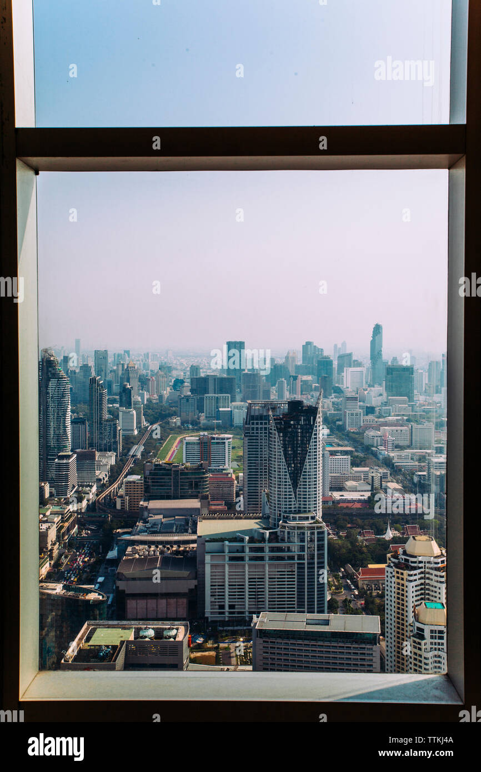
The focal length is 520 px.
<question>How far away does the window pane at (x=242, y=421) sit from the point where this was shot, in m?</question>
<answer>approximately 1.647 meters</answer>
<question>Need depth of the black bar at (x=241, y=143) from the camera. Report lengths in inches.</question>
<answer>approximately 57.0 inches</answer>
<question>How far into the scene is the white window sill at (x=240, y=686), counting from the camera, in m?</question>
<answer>approximately 1.541 meters</answer>
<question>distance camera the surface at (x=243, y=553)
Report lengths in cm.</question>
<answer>approximately 165.8 centimeters</answer>
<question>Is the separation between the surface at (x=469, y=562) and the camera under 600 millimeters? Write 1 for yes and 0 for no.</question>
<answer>0</answer>
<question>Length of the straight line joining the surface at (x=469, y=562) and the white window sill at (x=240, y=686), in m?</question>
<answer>approximately 0.751 meters</answer>
